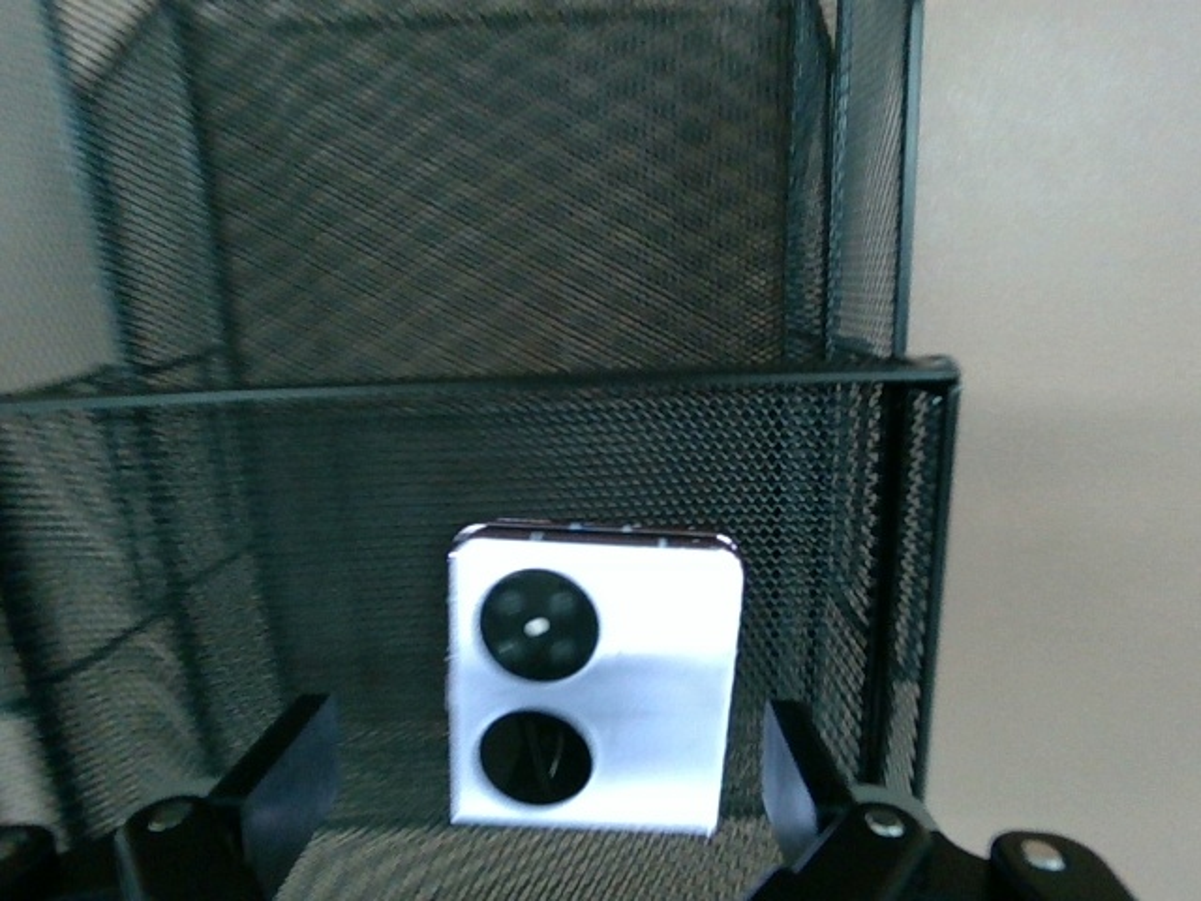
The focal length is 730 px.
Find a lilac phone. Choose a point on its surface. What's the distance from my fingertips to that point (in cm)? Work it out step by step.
Where the fingertips would meet: pixel (557, 718), depth ≈ 16.4 cm
Lilac phone: pixel (595, 680), depth ≈ 19.3 cm
Forward = object depth - fingertip depth = 19.3 - 16.4 = 2.9 cm
Right of the fingertips ≈ 0.8 cm
Down from the fingertips ≈ 0.0 cm
Straight-line distance = √(forward² + right² + down²) = √(2.9² + 0.8² + 0.0²) = 3.0 cm
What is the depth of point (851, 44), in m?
0.211
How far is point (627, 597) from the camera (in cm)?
18.8
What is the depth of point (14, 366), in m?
0.310
